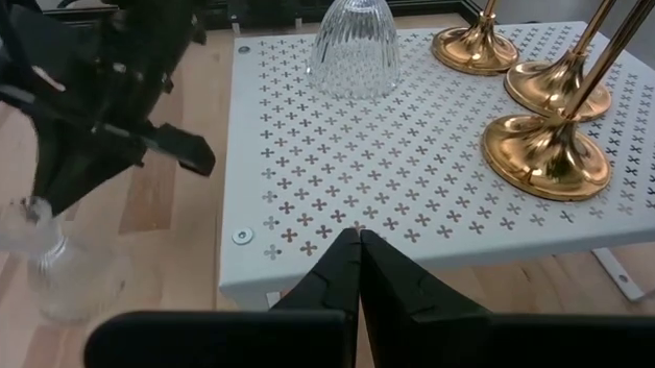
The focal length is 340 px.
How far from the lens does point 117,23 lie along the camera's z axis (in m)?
0.232

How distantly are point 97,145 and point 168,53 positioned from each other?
3.35 inches

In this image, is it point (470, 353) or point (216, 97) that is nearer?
point (470, 353)

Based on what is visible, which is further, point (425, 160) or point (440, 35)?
point (440, 35)

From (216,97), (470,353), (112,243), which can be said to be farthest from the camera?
(216,97)

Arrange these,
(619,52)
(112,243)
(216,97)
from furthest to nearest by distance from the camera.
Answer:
1. (216,97)
2. (112,243)
3. (619,52)

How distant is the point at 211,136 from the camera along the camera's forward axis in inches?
15.77

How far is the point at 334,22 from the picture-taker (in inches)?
8.56

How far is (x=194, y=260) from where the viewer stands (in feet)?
0.972

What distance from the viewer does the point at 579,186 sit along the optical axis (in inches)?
6.75

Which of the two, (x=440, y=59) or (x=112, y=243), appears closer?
(x=440, y=59)

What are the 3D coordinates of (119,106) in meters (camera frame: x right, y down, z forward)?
(-0.144, -0.054, 0.235)

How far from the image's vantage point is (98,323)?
0.849 feet

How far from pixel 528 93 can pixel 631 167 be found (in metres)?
0.072

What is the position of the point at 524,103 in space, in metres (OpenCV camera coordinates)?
(0.130, -0.053, 0.224)

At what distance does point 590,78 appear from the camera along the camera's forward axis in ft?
0.512

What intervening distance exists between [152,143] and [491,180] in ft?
0.736

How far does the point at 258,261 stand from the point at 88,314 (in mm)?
207

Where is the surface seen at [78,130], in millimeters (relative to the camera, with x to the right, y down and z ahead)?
(-174, -37, 236)

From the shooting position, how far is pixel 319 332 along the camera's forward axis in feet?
0.114

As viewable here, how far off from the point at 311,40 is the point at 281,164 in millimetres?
143

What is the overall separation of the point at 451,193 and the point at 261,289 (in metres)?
0.104

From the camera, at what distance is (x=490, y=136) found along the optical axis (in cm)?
19.5
